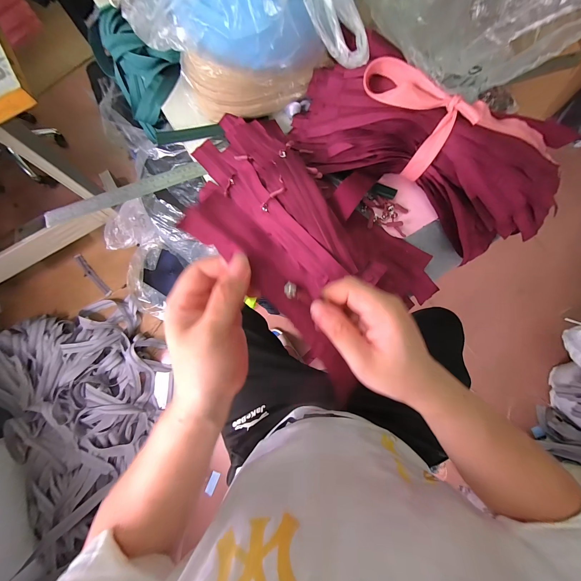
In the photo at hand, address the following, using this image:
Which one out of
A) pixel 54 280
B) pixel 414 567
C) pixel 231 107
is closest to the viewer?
pixel 414 567

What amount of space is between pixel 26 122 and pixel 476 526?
2.06 meters

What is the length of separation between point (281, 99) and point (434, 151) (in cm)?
26.0

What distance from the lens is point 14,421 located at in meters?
0.95

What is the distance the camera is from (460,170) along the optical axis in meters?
0.35

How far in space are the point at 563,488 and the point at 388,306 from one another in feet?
0.85

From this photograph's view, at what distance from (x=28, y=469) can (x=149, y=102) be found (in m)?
1.26

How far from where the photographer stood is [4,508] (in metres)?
0.88

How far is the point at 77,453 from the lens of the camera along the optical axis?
2.997 ft

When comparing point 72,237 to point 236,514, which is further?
point 72,237

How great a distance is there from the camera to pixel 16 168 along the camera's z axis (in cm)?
122.6

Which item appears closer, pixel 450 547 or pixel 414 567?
pixel 414 567

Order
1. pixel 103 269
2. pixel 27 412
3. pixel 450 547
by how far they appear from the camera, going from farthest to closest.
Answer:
pixel 103 269, pixel 27 412, pixel 450 547

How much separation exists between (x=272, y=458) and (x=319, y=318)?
9.32 inches

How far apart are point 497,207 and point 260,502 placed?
1.584 feet

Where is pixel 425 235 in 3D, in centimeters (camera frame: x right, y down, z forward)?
(21.8, -8.9, 40.7)

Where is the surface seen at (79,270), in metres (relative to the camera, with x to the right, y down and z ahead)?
(-0.965, -0.092, 1.154)

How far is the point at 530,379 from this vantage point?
1036mm

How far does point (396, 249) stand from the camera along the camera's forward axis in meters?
0.40

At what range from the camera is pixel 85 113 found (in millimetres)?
1317

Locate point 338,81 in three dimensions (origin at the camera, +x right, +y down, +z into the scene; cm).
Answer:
(7.2, -31.7, 38.2)

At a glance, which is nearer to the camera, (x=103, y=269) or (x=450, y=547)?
(x=450, y=547)

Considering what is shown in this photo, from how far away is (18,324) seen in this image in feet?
3.28
